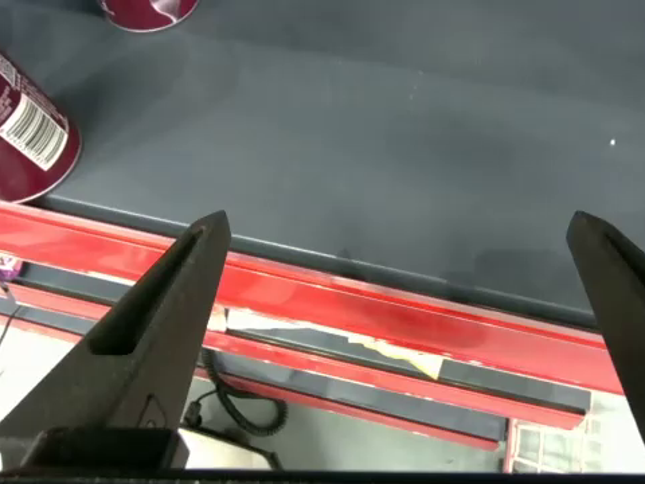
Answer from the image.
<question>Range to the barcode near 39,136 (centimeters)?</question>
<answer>around 23.6 cm</answer>
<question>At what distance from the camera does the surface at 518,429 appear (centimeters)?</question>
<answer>around 87.9 cm</answer>
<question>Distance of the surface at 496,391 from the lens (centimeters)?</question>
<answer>around 56.9 cm</answer>
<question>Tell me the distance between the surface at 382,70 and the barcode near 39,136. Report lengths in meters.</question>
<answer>around 0.191 m</answer>
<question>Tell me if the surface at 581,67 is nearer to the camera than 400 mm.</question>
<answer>yes</answer>
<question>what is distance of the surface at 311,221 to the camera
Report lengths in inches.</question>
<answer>around 9.2 in</answer>
